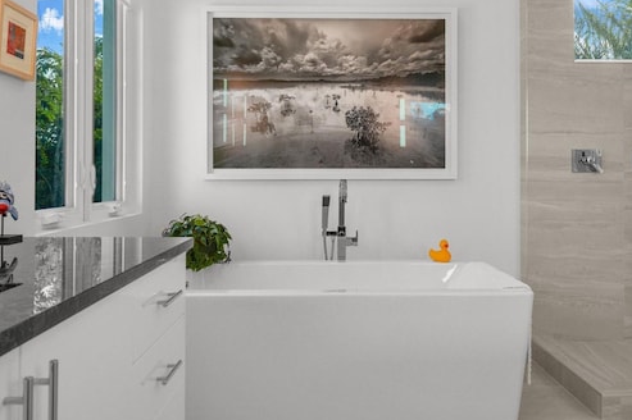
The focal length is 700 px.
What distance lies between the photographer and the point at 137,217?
3.68m

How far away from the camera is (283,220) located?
3.94m

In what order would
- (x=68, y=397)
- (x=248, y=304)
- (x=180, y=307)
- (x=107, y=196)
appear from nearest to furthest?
(x=68, y=397), (x=180, y=307), (x=248, y=304), (x=107, y=196)

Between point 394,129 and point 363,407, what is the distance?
165 centimetres

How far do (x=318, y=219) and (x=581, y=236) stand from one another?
148cm

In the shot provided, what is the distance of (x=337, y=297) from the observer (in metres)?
2.78

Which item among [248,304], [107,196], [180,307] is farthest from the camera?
[107,196]

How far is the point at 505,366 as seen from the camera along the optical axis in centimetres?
282

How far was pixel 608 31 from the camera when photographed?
403 centimetres

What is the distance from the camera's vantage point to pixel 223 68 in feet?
12.7

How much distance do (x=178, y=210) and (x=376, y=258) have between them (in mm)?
1145

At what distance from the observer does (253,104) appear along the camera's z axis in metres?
3.89

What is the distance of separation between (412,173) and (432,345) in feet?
4.34

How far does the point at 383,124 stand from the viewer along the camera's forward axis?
388 cm

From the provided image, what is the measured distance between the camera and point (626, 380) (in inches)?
124

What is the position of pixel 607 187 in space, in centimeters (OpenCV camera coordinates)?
(164, -13, 389)

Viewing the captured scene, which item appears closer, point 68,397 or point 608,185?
point 68,397

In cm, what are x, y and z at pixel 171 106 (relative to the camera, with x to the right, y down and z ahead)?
(-82, -58, 394)

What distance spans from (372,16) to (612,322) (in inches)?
86.3

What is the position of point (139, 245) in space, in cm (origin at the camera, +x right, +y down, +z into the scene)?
(-44, 9, 176)

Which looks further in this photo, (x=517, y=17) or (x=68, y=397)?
(x=517, y=17)

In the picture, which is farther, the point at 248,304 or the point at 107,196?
the point at 107,196

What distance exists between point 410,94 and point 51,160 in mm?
1968
